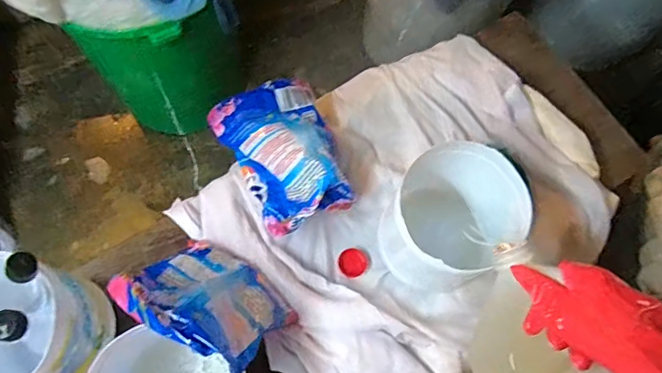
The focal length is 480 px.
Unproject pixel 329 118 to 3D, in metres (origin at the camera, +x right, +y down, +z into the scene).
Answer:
(-0.004, -0.105, 0.770)

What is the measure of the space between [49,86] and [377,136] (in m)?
1.203

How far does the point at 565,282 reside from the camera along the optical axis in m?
0.445

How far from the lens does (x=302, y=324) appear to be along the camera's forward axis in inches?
25.17

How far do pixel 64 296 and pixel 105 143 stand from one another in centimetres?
99.2

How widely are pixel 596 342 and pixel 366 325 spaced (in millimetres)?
294

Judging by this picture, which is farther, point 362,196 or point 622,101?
point 622,101

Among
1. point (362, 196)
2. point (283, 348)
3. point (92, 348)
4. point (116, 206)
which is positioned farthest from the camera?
point (116, 206)

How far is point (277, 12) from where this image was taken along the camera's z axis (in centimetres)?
145.9

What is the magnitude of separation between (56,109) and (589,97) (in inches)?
55.33

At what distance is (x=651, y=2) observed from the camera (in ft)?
3.936

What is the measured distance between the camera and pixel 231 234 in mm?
675

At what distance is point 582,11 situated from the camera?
1358mm

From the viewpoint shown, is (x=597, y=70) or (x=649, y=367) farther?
(x=597, y=70)

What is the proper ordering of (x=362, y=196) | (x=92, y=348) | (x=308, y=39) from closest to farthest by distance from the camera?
(x=92, y=348) < (x=362, y=196) < (x=308, y=39)

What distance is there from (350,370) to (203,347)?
0.778 ft

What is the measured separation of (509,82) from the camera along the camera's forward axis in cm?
73.9

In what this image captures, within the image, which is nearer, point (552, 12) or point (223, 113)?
point (223, 113)

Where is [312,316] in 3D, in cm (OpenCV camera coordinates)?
(-2.5, 17.4, 63.2)

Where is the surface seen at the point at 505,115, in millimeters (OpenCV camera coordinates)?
(251, -101, 724)

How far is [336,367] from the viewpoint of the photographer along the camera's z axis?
0.626 meters

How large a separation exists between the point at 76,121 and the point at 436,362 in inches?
50.35

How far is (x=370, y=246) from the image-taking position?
0.703m
